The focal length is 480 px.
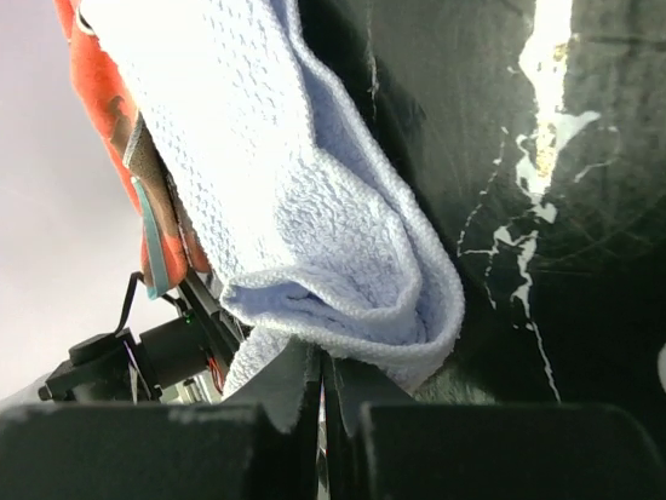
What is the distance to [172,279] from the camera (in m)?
0.486

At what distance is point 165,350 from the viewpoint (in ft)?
1.521

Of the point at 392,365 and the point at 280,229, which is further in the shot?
the point at 280,229

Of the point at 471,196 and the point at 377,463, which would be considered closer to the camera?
the point at 377,463

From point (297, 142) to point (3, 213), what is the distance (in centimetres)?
68.2

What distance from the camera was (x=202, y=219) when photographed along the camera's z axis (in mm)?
185

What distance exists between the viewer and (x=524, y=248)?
0.082m

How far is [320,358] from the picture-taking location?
0.345 ft

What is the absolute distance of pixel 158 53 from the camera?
0.520ft

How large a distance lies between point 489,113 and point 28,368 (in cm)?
86.1

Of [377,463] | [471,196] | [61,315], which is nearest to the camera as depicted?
[377,463]

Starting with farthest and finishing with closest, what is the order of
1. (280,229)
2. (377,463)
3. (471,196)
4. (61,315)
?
(61,315) > (280,229) > (471,196) > (377,463)

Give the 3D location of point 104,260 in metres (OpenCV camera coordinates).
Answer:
(-0.356, 0.017, 0.732)

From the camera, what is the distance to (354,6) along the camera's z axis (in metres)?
0.099

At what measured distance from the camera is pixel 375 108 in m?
0.106

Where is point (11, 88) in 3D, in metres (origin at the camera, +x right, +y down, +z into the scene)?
(-0.395, -0.198, 0.576)

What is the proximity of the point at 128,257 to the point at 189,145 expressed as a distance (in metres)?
0.639

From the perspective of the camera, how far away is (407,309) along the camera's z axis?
9.9 cm

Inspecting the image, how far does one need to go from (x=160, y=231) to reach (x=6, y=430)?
1.535ft

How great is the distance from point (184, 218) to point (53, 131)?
0.348 metres

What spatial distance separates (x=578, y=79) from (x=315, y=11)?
2.75 inches

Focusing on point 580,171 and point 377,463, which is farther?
point 580,171

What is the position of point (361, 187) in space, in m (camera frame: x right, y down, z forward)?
(0.006, -0.014, 0.104)
